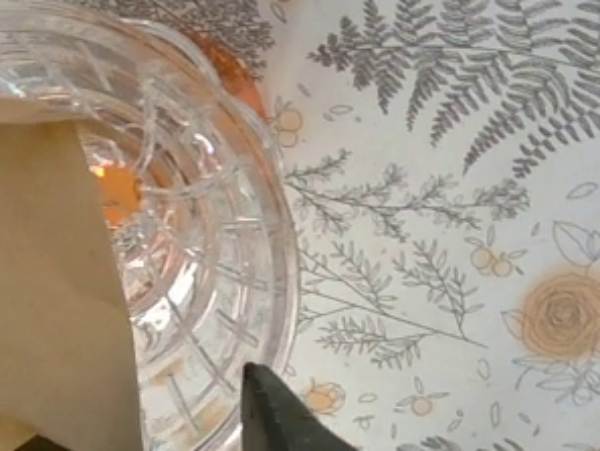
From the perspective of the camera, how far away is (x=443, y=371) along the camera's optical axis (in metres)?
0.380

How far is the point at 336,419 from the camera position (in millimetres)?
386

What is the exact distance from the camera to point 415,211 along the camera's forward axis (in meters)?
0.360

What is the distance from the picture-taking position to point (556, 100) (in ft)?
1.148

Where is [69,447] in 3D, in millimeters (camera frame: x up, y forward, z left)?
(-28, 95, 29)

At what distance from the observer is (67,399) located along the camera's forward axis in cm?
11.2

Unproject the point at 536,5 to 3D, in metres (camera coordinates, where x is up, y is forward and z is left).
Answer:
(0.088, 0.340, -0.094)

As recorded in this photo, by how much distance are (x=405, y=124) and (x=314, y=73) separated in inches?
1.75

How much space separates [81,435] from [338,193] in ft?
0.868

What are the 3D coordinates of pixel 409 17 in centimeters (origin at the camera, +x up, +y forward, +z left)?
(8.5, 34.0, -4.3)

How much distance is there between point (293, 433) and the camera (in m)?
0.104

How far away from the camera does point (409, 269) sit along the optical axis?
36.7cm

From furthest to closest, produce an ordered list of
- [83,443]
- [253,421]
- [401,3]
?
1. [401,3]
2. [253,421]
3. [83,443]

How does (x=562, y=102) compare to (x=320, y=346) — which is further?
(x=320, y=346)

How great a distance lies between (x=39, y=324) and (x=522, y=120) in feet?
0.890

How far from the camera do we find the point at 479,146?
35.4cm

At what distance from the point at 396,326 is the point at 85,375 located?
269 millimetres

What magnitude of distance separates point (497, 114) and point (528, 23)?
0.037m

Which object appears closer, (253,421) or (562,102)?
(253,421)

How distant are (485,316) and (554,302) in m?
0.030

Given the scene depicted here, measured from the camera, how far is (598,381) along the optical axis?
1.256ft

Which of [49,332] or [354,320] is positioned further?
[354,320]

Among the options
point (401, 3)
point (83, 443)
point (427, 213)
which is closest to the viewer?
point (83, 443)
